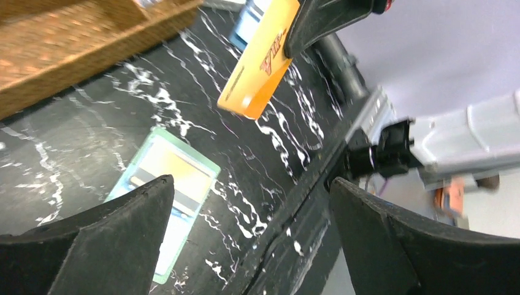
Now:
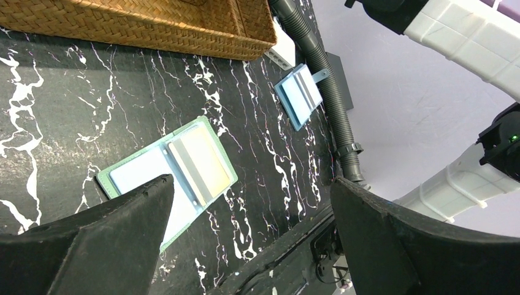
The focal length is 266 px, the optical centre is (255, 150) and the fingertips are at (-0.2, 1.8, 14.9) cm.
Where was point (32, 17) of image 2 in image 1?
out of view
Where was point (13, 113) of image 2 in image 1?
out of view
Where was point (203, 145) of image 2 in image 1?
[168, 160]
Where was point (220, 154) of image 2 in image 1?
[191, 157]
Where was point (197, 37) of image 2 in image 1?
[102, 54]
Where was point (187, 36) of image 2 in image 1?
[90, 60]
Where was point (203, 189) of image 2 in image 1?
[186, 202]
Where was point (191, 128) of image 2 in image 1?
[149, 148]
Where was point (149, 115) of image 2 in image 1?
[99, 159]
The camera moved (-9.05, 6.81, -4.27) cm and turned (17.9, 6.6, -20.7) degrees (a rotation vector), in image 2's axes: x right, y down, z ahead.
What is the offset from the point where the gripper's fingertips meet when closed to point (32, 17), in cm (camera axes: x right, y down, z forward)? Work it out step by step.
Match in image 1: out of view, so can't triangulate
Estimated depth ≈ 21.3 cm
Right of the camera ≈ -18.1 cm
Down from the camera ≈ -10.8 cm
Offset = (right, down, depth) - fingertips = (-18.1, -10.8, 21.3) - (-0.2, 1.8, 14.9) = (-17.9, -12.6, 6.4) cm
Between the fingers? no
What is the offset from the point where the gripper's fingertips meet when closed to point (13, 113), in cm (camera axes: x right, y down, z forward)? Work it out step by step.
Match in image 1: out of view, so can't triangulate
Estimated depth ≈ 21.4 cm
Right of the camera ≈ -19.8 cm
Down from the camera ≈ -3.0 cm
Offset = (right, down, depth) - fingertips = (-19.8, -3.0, 21.4) - (-0.2, 1.8, 14.9) = (-19.6, -4.8, 6.5) cm
Between the fingers? no
